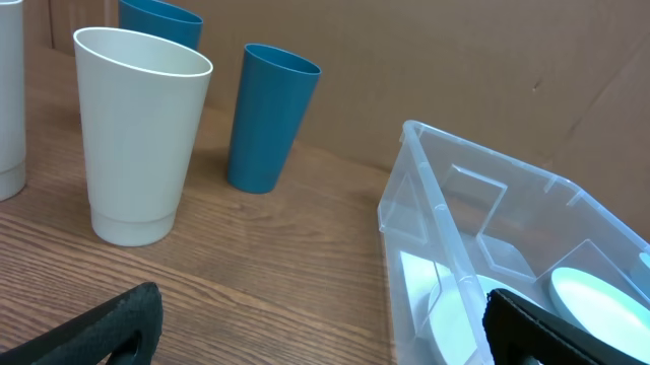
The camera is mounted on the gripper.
Give me a length estimate for the blue cup at x=278, y=79. Give it in cm. Roughly is fine. Tell me briefly. Roughly 18 centimetres.
Work out how far the container at x=489, y=222 is from the blue cup at x=278, y=79. Give it in cm. Roughly is fine. Answer in a sentence. The distance is about 39 centimetres.
How wide is the blue cup at x=278, y=79 where the fingers would close on it, in cm? Roughly is fine. Tell me briefly. The blue cup at x=278, y=79: about 7 centimetres.
